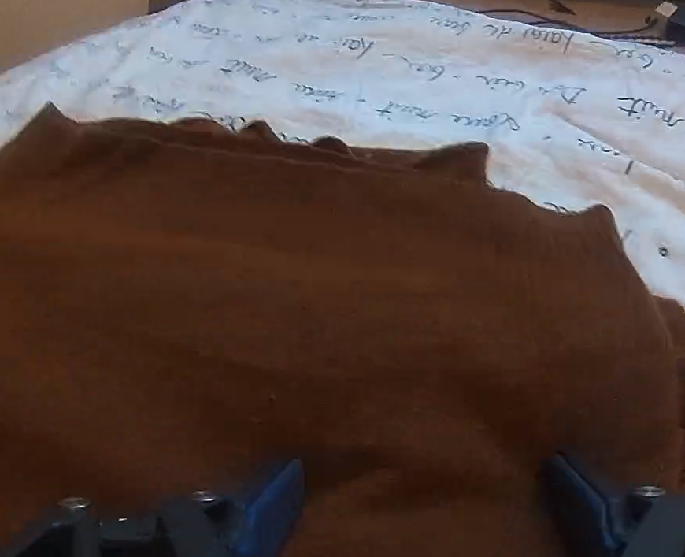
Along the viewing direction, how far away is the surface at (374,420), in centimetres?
14.3

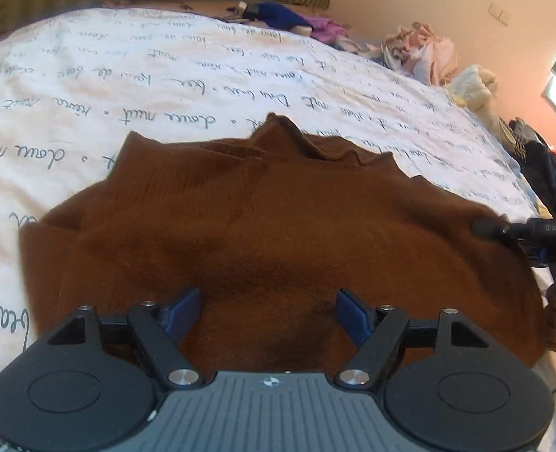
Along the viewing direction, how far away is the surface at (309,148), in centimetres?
26.1

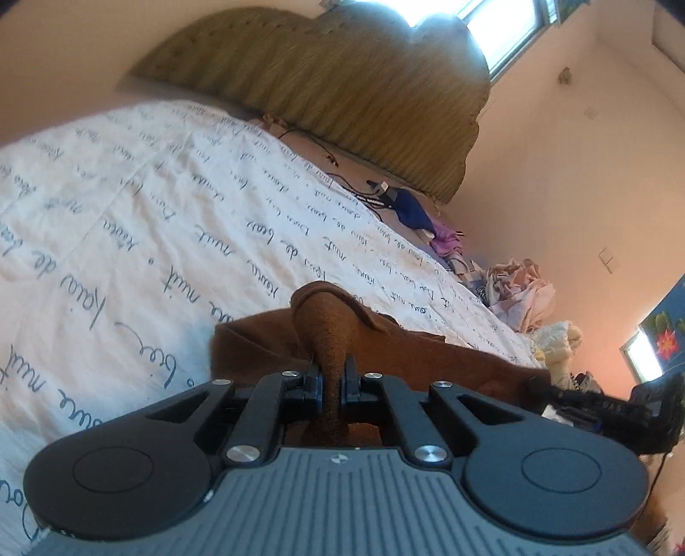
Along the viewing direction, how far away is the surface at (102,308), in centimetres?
16.3

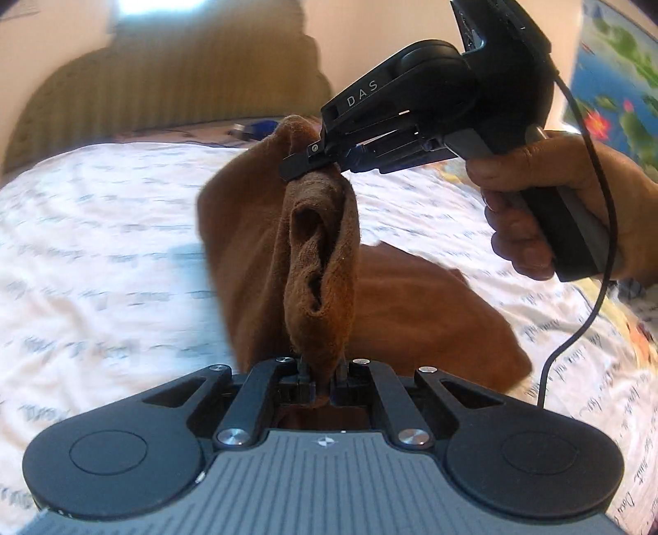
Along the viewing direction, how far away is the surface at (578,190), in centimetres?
11.0

